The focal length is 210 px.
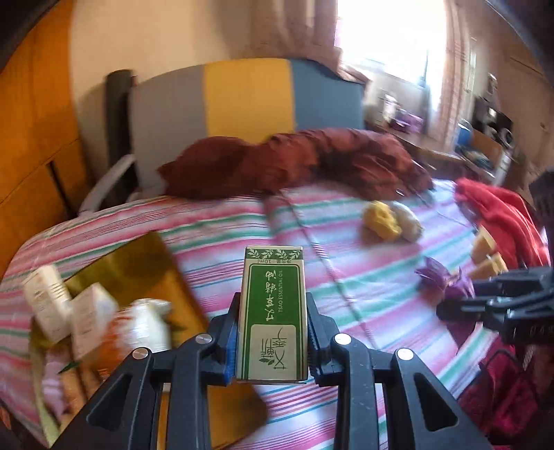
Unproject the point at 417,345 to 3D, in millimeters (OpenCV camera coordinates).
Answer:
(173, 123, 189)

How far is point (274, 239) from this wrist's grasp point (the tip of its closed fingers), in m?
0.204

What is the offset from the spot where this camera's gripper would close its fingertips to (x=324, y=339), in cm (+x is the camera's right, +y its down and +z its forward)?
(2.2, 0.6, -5.0)

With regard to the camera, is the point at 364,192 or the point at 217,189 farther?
the point at 364,192

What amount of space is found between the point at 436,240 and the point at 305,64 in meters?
0.898

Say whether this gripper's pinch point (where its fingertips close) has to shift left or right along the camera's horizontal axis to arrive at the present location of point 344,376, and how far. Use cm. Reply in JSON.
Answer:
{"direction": "right", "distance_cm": 2.6}

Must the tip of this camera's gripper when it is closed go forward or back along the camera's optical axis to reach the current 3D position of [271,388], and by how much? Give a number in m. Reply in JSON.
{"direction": "forward", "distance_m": 0.039}

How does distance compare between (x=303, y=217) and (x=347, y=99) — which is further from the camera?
(x=347, y=99)

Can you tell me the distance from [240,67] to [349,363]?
39.93 inches

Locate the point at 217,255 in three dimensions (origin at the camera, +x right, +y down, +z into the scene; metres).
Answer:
(-0.078, 0.020, 0.296)

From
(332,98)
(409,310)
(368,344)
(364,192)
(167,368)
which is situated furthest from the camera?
(332,98)

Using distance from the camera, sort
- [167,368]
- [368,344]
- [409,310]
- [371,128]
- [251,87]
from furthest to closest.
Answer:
[371,128] → [251,87] → [409,310] → [368,344] → [167,368]

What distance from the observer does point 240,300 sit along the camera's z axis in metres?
0.101

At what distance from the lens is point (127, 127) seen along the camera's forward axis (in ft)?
2.428

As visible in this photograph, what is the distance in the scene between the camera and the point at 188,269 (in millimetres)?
277

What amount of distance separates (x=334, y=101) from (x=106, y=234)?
1.010 metres

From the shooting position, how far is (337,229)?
0.343 metres

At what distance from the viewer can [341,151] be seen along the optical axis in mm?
426

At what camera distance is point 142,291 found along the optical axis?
25.1 cm

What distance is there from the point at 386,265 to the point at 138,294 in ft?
1.179

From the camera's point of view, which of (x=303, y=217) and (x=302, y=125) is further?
(x=302, y=125)

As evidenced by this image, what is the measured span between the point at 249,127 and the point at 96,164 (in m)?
1.024

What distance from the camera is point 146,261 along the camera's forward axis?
0.279 m

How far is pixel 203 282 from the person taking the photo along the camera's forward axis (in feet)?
0.858

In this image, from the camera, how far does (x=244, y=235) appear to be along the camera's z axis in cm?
32.8

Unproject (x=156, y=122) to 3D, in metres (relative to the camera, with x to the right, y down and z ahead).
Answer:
(-0.506, -0.523, 0.721)

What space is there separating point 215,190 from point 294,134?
0.630ft
